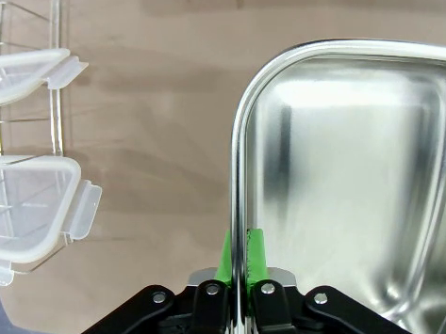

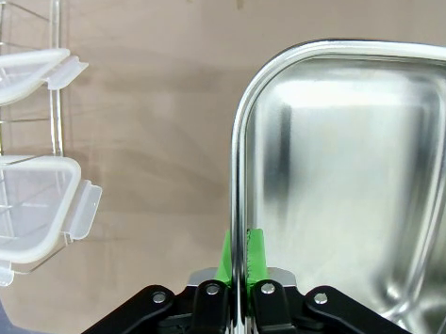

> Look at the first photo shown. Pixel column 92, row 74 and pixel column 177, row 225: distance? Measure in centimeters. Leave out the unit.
19.6
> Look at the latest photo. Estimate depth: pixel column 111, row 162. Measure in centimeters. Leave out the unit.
37.0
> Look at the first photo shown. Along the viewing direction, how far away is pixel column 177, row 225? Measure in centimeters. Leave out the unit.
38.4
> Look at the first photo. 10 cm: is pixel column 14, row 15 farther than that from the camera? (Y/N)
Y
